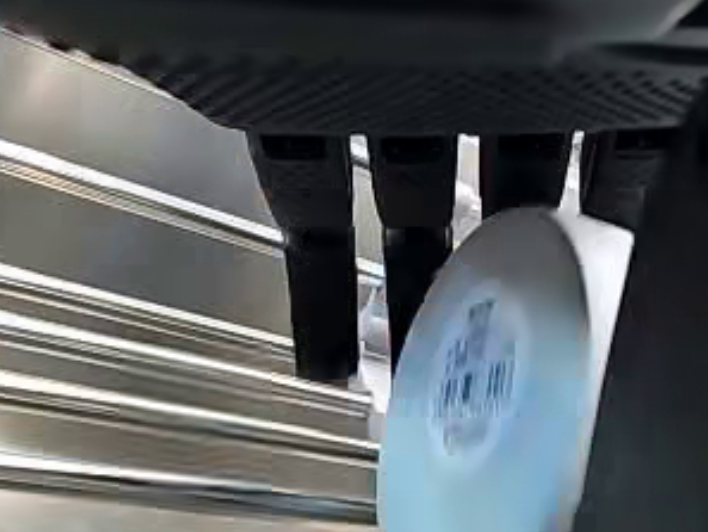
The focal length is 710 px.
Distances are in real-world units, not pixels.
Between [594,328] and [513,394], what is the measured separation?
0.047ft

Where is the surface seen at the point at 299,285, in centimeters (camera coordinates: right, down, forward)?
(-1.1, 0.4, 15.1)

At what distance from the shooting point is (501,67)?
0.208ft

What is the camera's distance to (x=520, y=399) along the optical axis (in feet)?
0.28

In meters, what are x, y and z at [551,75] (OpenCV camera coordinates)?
(0.018, -0.018, 0.066)

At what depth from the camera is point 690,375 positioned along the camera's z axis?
50 millimetres

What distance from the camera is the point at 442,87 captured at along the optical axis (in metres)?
0.07

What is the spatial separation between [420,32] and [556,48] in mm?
11

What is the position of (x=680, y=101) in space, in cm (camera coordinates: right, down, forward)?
(3.3, -1.7, 6.9)

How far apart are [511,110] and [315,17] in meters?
0.03

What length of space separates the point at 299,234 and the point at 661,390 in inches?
3.94

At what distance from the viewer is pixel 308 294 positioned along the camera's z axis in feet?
0.50

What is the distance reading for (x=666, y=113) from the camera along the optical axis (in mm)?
73

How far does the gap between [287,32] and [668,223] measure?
0.03 metres

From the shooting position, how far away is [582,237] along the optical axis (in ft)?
0.29

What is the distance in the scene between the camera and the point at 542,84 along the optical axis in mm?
68

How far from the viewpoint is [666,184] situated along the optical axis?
0.06m
